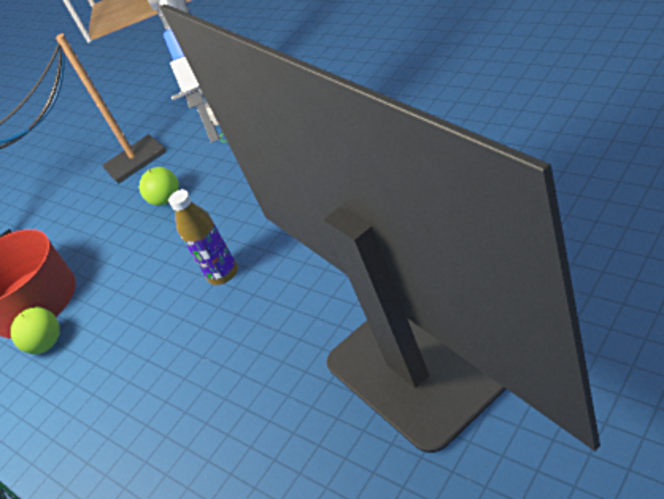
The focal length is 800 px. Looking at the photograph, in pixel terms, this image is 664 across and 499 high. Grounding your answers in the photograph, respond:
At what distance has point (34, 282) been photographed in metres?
1.29

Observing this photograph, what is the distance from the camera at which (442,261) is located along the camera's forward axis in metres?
0.76

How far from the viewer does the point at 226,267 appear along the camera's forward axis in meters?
1.26

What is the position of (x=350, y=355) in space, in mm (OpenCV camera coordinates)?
(24, 142, 1082)

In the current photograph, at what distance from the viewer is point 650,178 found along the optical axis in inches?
45.32

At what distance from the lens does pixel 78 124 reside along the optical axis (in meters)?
1.81

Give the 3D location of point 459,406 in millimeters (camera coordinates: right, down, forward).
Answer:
(154, 188, 977)

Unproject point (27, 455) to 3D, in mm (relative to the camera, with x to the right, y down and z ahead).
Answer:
(-440, 297, 1149)

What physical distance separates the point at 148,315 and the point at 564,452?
0.68 metres

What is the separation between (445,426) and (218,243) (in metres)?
0.47

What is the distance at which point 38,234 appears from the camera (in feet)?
4.53

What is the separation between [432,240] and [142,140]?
1.04m

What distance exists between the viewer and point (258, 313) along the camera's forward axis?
3.952ft

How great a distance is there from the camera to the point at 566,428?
30.96 inches

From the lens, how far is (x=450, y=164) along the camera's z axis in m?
0.62

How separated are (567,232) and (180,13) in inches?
23.90
